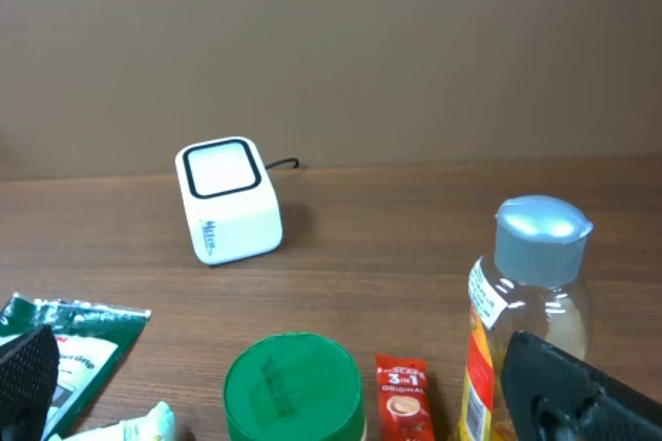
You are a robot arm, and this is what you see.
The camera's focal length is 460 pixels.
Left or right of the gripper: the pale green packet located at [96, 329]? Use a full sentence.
Compared with the jaws, the pale green packet located at [96, 329] is off to the left.
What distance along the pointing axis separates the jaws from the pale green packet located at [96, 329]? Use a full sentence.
Moving straight along its axis, the tool tip reaches the level of the pale green packet located at [96, 329] after 22.5 cm.
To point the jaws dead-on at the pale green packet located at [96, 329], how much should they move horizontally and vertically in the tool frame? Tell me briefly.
The gripper should go 15.5 cm left and 19.8 cm down.
